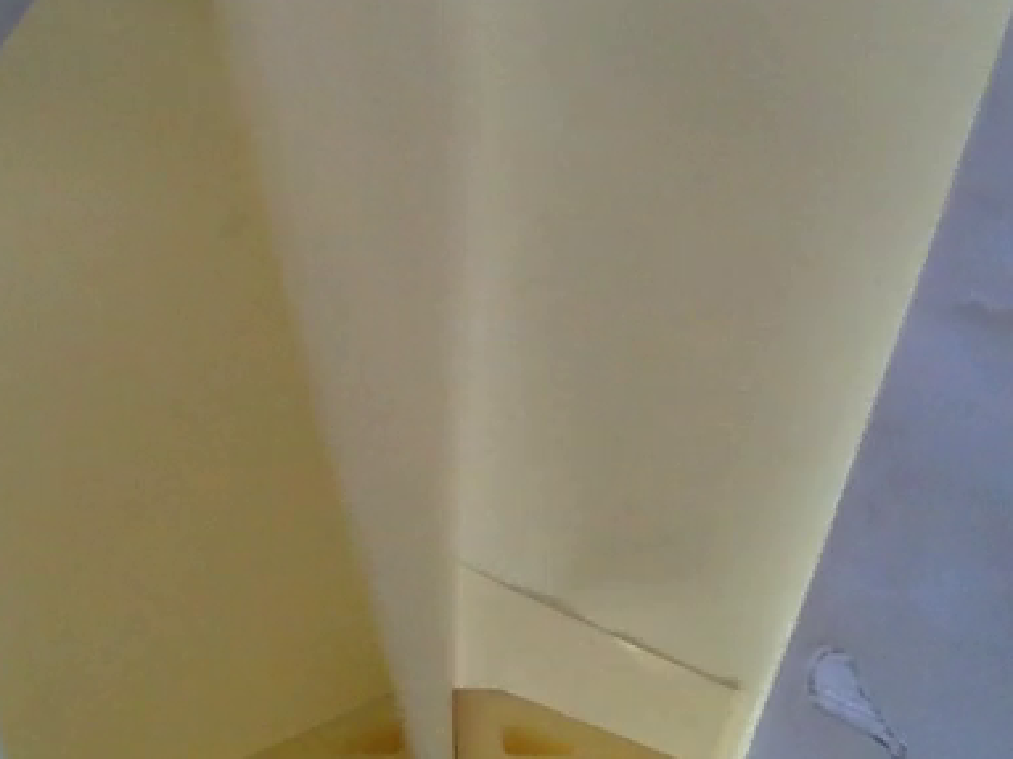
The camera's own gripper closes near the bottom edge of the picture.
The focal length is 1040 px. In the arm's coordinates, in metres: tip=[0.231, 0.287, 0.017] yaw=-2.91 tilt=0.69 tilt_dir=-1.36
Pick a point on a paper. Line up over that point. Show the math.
Paper: at (580, 75)
Where the gripper would land: (446, 732)
Error right in the picture: about 0.015 m
Error up in the picture: about 0.071 m
Picture right, in the arm's axes = (cos(yaw), sin(yaw)) = (cos(-2.91), sin(-2.91)) = (-0.973, -0.230)
Picture up, in the arm's axes = (-sin(yaw), cos(yaw)) = (0.230, -0.973)
Move = error right * picture right + error up * picture up = 0.015 * (-0.973, -0.230) + 0.071 * (0.230, -0.973) = (0.002, -0.073) m
Goal = tip + move = (0.231, 0.287) + (0.002, -0.073) = (0.233, 0.214) m
Length of the move = sqrt(0.002^2 + (-0.073)^2) = 0.073 m
Already lined up (within 0.02 m)? 0.073 >= 0.02, so no
